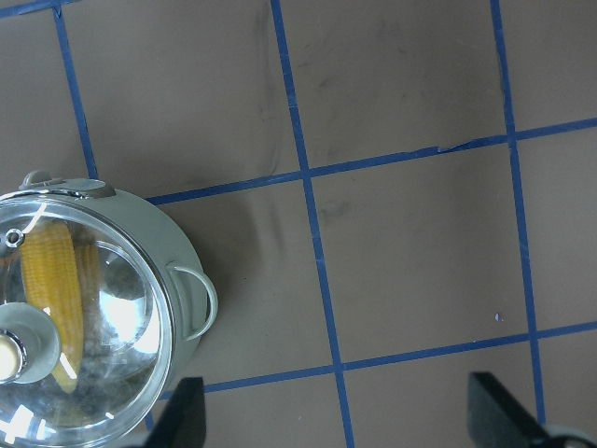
Question: How far back from the lens is pixel [380, 128], in cm? Round it. Tell me briefly.
Answer: I'd estimate 48 cm.

Question: Pick the farther one: pixel [426, 248] or pixel [115, 367]. Tell me briefly.
Answer: It would be pixel [426, 248].

Question: Work out how far pixel [380, 128] is from pixel [304, 271]. Report lengths in cm. Round it. Tell me briefly.
Answer: The distance is about 19 cm.

Question: What's the range from the camera to pixel [304, 271], in cm? Round it. Tell me briefly.
Answer: Somewhere near 51 cm.

Question: For this image, determine the depth of pixel [407, 40]. Report lengths in cm. Round it. Tell me briefly.
Answer: 47 cm, roughly.

Question: Can you measure pixel [407, 40] to pixel [148, 214], in cm? Round it. Tell me briefly.
Answer: Roughly 33 cm in a straight line.

